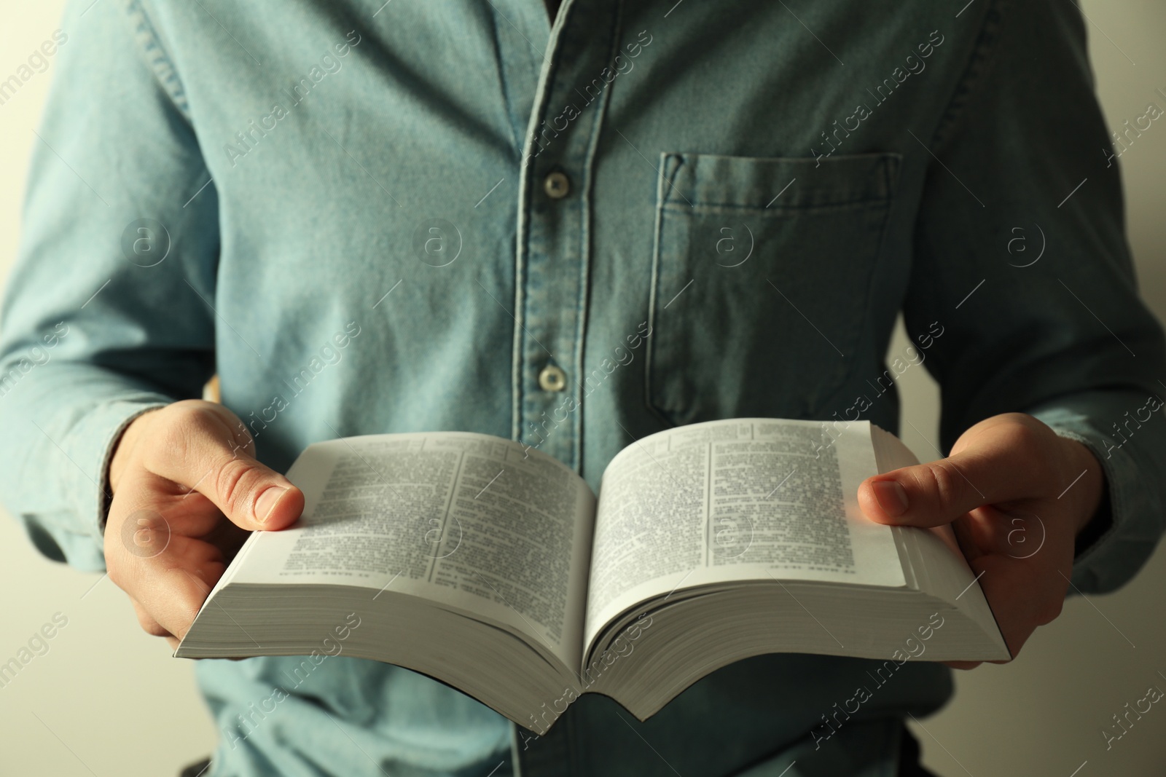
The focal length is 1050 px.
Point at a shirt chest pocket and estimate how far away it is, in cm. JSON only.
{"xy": [761, 279], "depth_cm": 48.1}
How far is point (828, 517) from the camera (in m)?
0.365
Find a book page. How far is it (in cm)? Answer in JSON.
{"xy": [441, 530], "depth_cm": 37.3}
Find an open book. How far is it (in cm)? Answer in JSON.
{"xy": [595, 564], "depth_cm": 39.1}
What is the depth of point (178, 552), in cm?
40.0
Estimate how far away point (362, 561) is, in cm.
35.2
